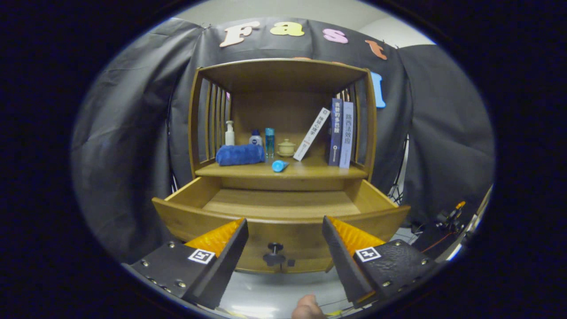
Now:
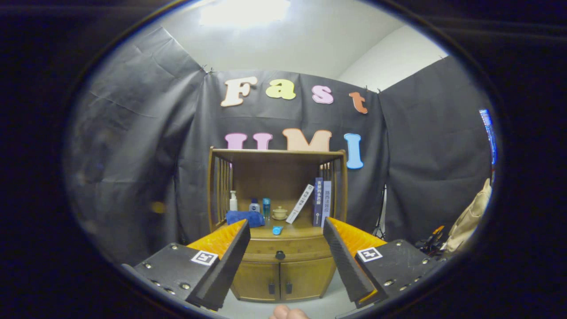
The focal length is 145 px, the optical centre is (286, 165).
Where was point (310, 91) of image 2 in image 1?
[321, 32]
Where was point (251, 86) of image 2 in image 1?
[254, 28]
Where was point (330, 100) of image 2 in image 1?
[344, 41]
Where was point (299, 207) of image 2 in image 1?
[310, 137]
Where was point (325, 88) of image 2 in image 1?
[338, 32]
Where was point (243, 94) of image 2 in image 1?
[245, 34]
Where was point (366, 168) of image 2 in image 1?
[389, 110]
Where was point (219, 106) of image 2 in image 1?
[217, 47]
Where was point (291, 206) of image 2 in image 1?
[301, 138]
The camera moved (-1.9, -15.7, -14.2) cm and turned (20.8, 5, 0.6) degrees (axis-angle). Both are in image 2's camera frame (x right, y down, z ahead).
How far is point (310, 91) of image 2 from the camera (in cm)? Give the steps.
In image 1: (321, 32)
Lens distortion: too large to triangulate
Estimated depth ≈ 111.6 cm
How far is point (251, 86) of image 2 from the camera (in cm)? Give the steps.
In image 1: (254, 28)
Lens distortion: too large to triangulate
Estimated depth ≈ 103.3 cm
